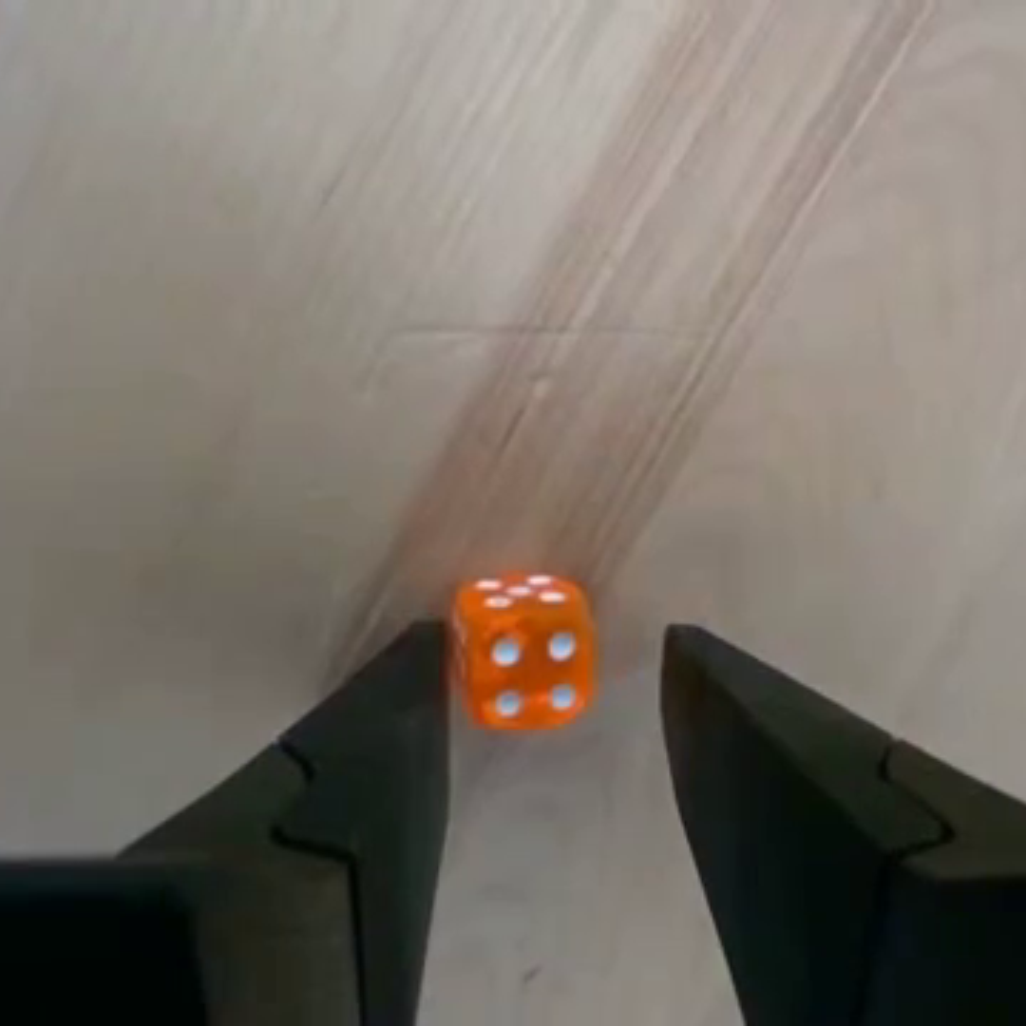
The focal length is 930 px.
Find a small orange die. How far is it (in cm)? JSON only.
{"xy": [520, 622], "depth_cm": 9.7}
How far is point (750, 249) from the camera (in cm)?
10.1
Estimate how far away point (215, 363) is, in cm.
9.4
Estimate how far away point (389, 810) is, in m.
0.068
